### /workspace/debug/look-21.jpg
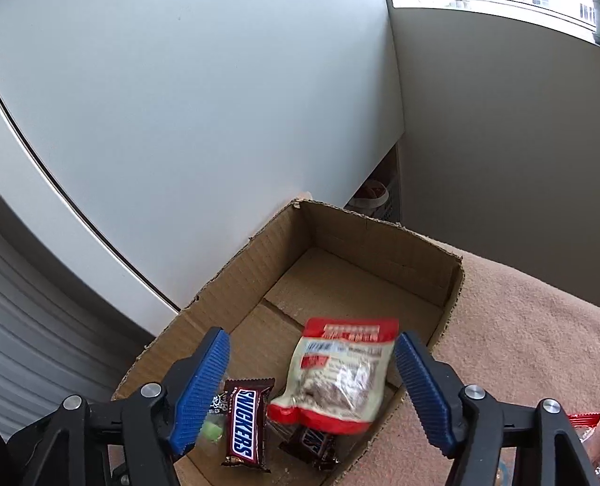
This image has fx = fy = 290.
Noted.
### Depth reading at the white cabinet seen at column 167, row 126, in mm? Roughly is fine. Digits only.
227

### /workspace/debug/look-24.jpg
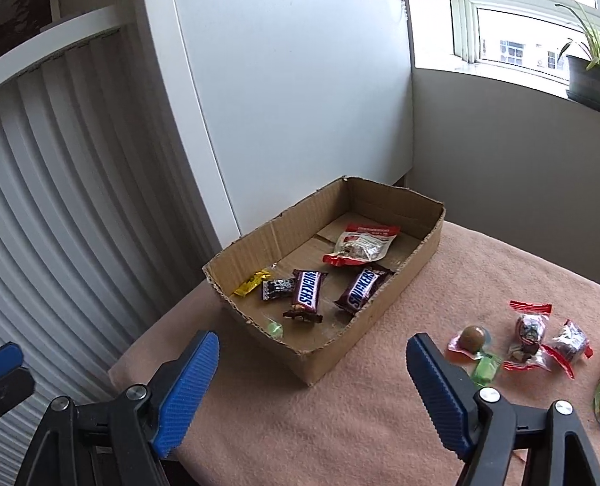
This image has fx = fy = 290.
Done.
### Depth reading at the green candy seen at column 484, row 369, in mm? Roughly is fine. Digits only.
207

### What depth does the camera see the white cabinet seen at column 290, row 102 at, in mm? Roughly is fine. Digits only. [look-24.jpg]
403

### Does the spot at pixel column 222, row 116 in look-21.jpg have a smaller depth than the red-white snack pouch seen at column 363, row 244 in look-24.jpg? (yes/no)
Yes.

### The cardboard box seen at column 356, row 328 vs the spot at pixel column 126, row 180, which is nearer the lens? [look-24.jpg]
cardboard box seen at column 356, row 328

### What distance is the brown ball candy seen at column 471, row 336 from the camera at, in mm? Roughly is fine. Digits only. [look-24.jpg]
228

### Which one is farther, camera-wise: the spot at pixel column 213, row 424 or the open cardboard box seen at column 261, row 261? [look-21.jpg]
open cardboard box seen at column 261, row 261

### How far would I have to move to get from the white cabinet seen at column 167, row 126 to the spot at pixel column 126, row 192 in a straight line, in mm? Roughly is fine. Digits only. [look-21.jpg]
70

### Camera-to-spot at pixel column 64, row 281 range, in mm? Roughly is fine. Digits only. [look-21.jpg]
280

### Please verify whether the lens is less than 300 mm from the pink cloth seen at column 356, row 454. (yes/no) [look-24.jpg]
Yes.

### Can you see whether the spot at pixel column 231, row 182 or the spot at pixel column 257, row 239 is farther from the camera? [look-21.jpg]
spot at pixel column 231, row 182

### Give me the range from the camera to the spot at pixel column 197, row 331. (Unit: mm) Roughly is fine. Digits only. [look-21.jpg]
227

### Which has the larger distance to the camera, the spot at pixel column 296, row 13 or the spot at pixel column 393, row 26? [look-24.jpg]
spot at pixel column 393, row 26

